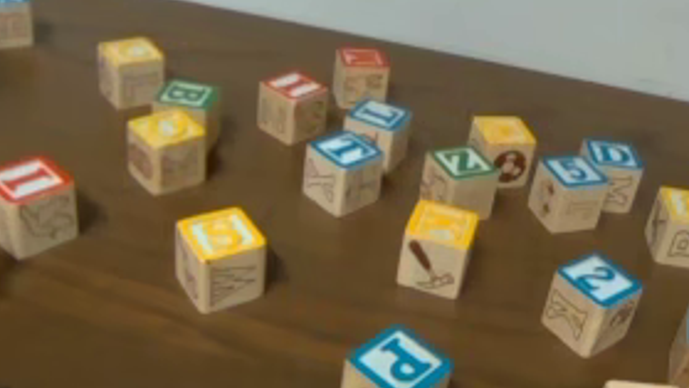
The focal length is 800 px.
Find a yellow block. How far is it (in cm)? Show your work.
Location: (223, 233)
Edge pixels: (189, 242), (256, 225)
Apparent size = √((256 - 189)² + (242 - 225)²) = 69 px
True size ≈ 2.9 cm
Distance from the camera = focal length · true size / apparent size = 800 · 2.9 / 69 = 33.6 cm
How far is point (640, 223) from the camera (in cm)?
46.3
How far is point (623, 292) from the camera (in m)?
0.353
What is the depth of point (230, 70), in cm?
54.4
